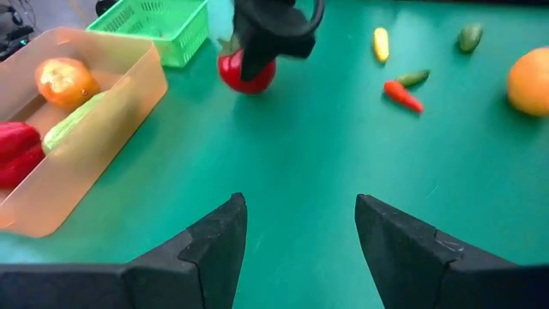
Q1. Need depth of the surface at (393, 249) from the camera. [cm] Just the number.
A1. 7.7

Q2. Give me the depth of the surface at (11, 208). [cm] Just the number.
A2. 23.2

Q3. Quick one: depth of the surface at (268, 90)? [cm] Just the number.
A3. 36.6

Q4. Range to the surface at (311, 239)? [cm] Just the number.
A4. 25.0

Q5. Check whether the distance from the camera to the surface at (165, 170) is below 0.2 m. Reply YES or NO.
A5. NO

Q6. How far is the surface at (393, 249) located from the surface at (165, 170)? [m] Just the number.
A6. 0.280

